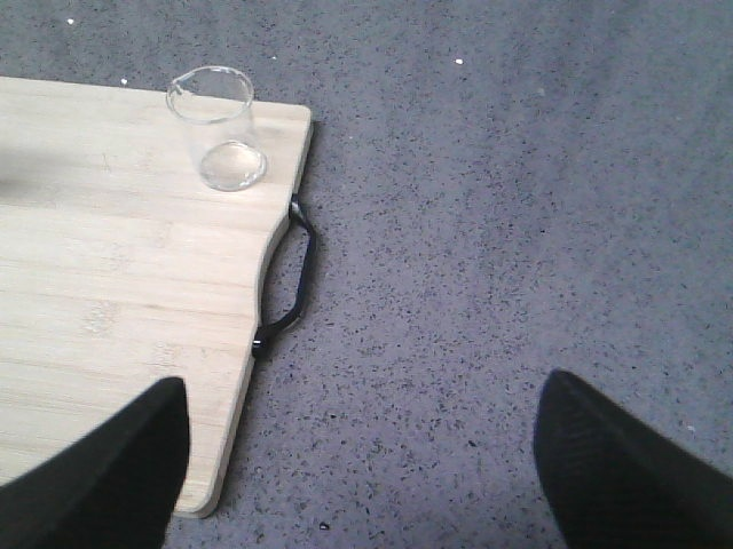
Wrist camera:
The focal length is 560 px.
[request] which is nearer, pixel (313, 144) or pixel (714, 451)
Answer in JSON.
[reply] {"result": "pixel (714, 451)"}
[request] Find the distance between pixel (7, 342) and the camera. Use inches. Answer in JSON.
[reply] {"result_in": 11.6}
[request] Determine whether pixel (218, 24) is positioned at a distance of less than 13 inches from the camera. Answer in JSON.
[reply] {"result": false}
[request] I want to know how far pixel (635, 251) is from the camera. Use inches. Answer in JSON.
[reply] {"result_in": 14.1}
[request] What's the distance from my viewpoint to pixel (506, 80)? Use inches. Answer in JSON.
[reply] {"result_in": 17.8}
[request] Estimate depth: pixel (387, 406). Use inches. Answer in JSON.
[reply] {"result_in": 11.6}
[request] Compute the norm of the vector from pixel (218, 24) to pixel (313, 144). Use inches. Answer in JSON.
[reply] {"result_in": 6.8}
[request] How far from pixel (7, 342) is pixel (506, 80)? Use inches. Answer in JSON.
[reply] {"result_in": 15.2}
